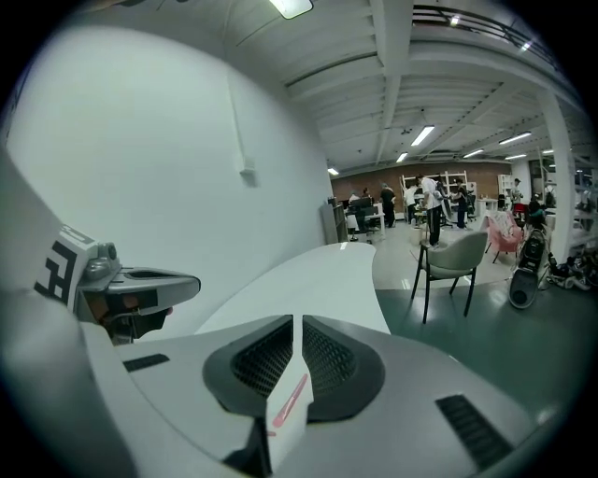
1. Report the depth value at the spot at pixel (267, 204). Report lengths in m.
I'd estimate 0.815m.
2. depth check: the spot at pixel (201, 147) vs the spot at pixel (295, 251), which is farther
The spot at pixel (295, 251) is further away.
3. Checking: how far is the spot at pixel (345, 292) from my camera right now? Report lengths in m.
Somewhere near 0.448m.
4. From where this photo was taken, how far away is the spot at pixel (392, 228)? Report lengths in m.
That's 4.471m.
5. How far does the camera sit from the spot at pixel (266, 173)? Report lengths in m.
0.816m from the camera.
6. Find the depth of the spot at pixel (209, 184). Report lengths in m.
0.501m from the camera.
